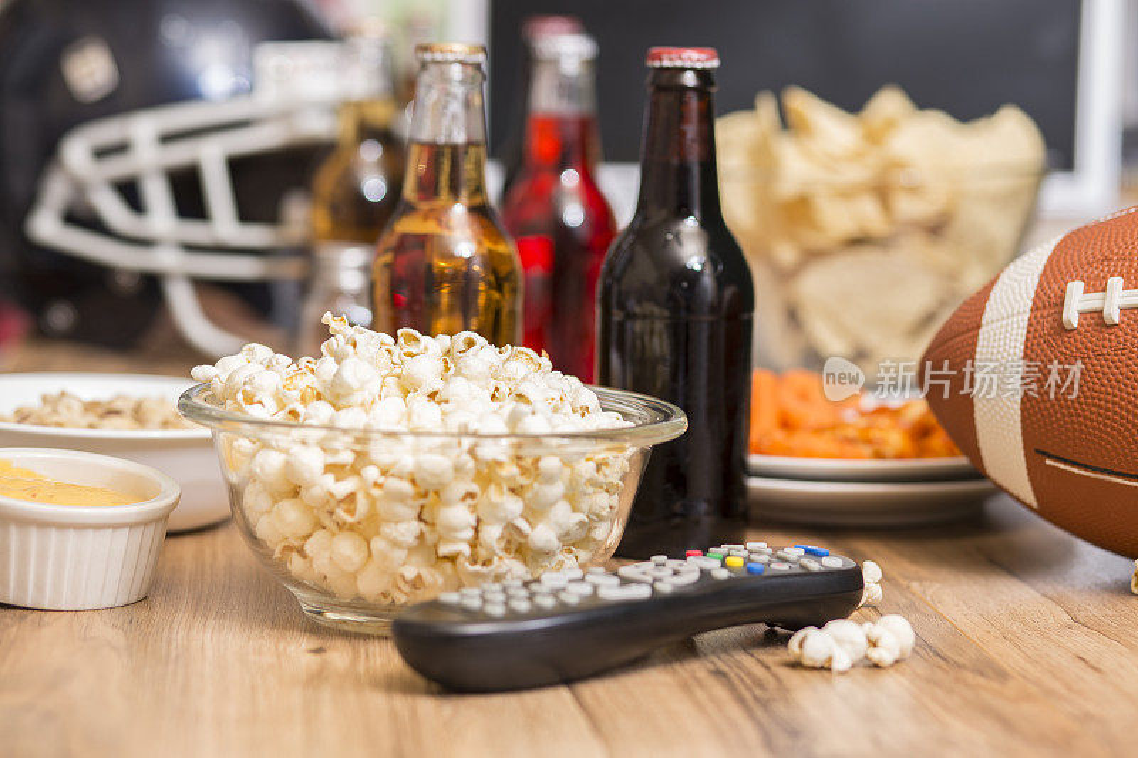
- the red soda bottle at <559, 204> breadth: 58 mm
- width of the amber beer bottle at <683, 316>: 64 mm
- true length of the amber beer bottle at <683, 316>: 207 mm
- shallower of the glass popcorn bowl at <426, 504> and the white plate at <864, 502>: The glass popcorn bowl
